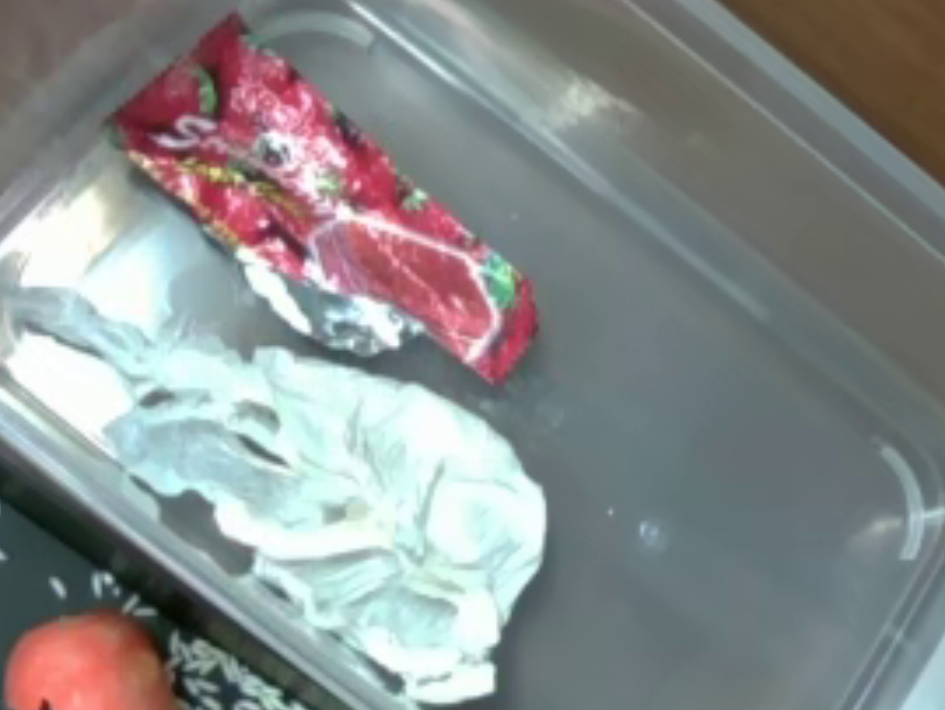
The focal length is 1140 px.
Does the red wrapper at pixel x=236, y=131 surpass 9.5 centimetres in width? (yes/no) No.
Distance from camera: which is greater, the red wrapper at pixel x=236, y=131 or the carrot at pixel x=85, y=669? The red wrapper.
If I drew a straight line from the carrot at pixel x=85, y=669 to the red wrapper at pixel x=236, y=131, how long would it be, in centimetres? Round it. 16 centimetres.
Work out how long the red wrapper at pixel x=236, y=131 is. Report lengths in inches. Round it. 5 inches.
